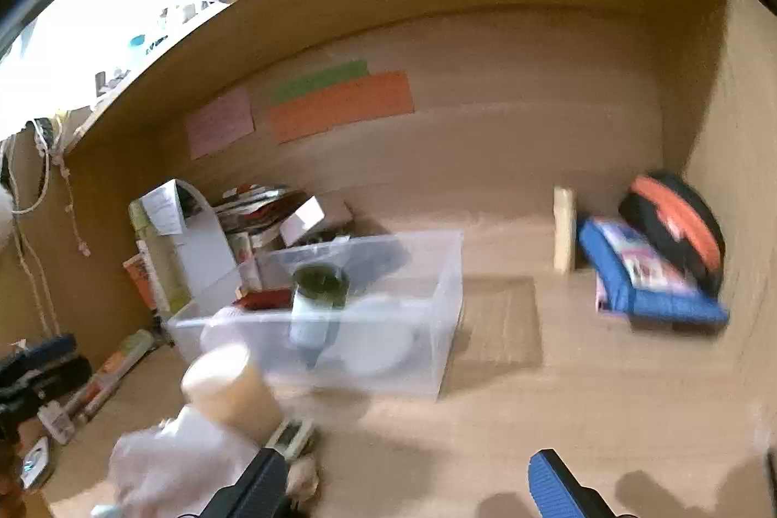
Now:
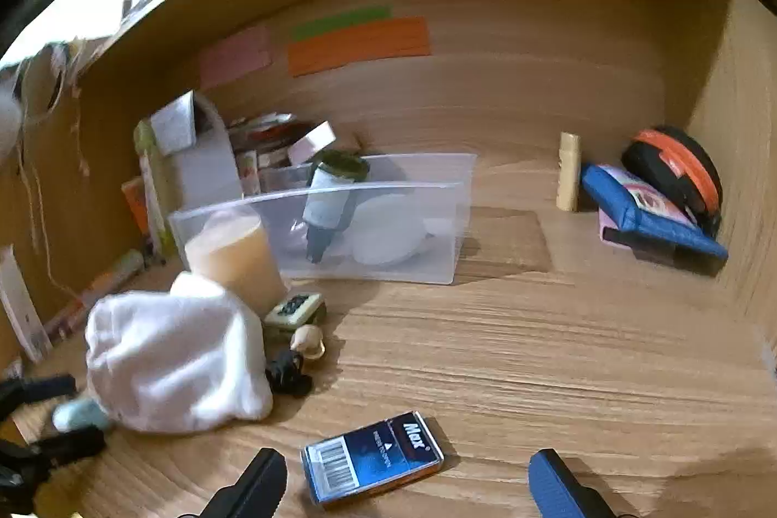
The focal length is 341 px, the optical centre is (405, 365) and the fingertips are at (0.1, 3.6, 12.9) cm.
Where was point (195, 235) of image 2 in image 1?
[192, 356]
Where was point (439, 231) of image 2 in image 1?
[426, 334]
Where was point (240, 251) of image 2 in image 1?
[233, 392]
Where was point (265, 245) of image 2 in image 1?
[256, 378]
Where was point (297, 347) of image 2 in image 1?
[292, 487]
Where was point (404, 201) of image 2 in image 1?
[386, 315]
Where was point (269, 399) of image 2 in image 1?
out of view
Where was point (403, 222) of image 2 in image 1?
[388, 333]
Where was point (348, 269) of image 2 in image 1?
[340, 377]
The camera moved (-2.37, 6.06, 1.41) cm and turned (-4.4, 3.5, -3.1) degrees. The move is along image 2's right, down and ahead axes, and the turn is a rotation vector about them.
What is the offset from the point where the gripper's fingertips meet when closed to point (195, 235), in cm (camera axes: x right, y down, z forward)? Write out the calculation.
In image 1: (192, 356)
Lens distortion: too large to triangulate
Depth ≈ 24.1 cm
Right of the camera ≈ -18.5 cm
Down from the camera ≈ -11.4 cm
From the fingertips = (right, down, depth) - fingertips = (-18.5, -11.4, 24.1) - (0.1, 3.6, 12.9) = (-18.6, -15.0, 11.2) cm
Between the fingers? no
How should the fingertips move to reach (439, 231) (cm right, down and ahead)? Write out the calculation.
In image 1: (426, 334)
Lens distortion: too large to triangulate
Depth ≈ 20.3 cm
Right of the camera ≈ 2.1 cm
Down from the camera ≈ -8.5 cm
From the fingertips = (right, down, depth) - fingertips = (2.1, -8.5, 20.3) - (0.1, 3.6, 12.9) = (2.0, -12.1, 7.4) cm
Between the fingers? no
